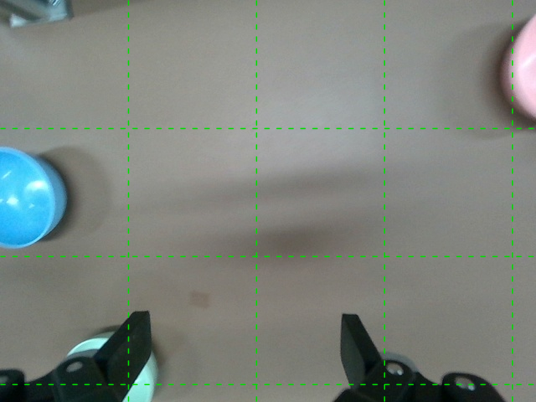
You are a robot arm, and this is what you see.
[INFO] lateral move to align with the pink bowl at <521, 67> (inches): 11.9 right
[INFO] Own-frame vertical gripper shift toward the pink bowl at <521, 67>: up
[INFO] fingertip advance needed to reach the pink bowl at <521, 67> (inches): 9.0
